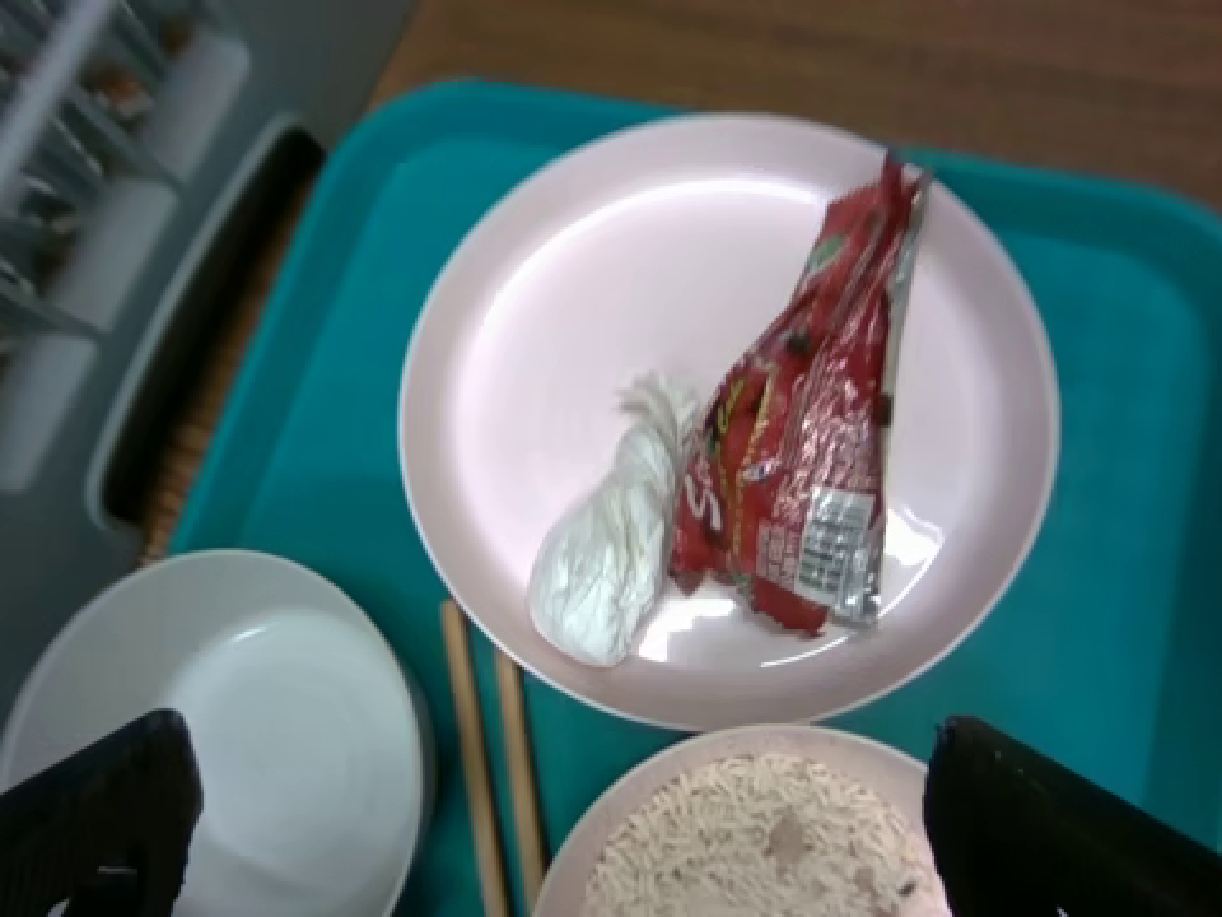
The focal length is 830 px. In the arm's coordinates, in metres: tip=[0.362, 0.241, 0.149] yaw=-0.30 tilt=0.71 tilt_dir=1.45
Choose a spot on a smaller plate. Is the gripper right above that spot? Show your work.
Smaller plate: pixel (222, 638)
Spot straight below the gripper: (635, 714)
Offset right in the picture: about -0.131 m
Offset up in the picture: about 0.020 m
Picture right, in the arm's axes = (cos(yaw), sin(yaw)) = (cos(-0.30), sin(-0.30)) = (0.955, -0.296)
Picture up, in the arm's axes = (-sin(yaw), cos(yaw)) = (0.296, 0.955)
Move = offset right * picture right + offset up * picture up = -0.131 * (0.955, -0.296) + 0.020 * (0.296, 0.955) = (-0.119, 0.058) m
New position = tip + move = (0.362, 0.241) + (-0.119, 0.058) = (0.243, 0.299) m
Length of the move = sqrt((-0.119)^2 + 0.058^2) = 0.132 m
Lined up (within 0.02 m)? 0.132 >= 0.02, so no
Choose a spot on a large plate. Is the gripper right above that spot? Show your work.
Large plate: pixel (619, 278)
Spot straight below the gripper: (635, 714)
Offset right in the picture: about -0.003 m
Offset up in the picture: about 0.135 m
Picture right, in the arm's axes = (cos(yaw), sin(yaw)) = (cos(-0.30), sin(-0.30)) = (0.955, -0.296)
Picture up, in the arm's axes = (-sin(yaw), cos(yaw)) = (0.296, 0.955)
Move = offset right * picture right + offset up * picture up = -0.003 * (0.955, -0.296) + 0.135 * (0.296, 0.955) = (0.037, 0.130) m
New position = tip + move = (0.362, 0.241) + (0.037, 0.130) = (0.399, 0.371) m
Length of the move = sqrt(0.037^2 + 0.130^2) = 0.135 m
Lined up (within 0.02 m)? 0.135 >= 0.02, so no
